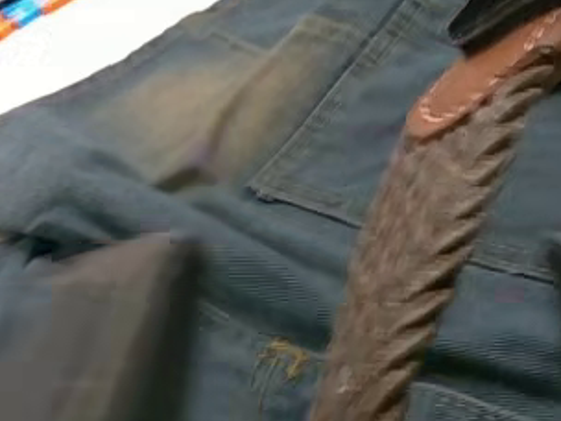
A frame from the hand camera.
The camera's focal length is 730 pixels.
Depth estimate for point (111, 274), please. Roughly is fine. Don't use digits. eight centimetres
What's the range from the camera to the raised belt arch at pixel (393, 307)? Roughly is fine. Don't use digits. nine centimetres
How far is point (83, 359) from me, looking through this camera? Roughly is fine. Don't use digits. six centimetres
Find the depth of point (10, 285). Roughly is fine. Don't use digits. thirty centimetres
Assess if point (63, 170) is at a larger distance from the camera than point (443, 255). yes
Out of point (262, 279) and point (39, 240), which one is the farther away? point (39, 240)
